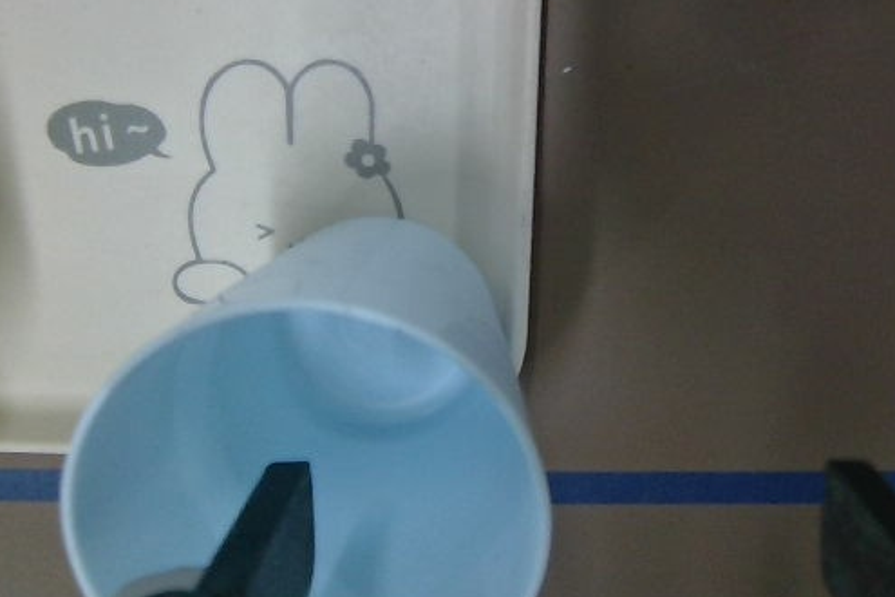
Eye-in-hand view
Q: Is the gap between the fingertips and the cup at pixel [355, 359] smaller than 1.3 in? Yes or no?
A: no
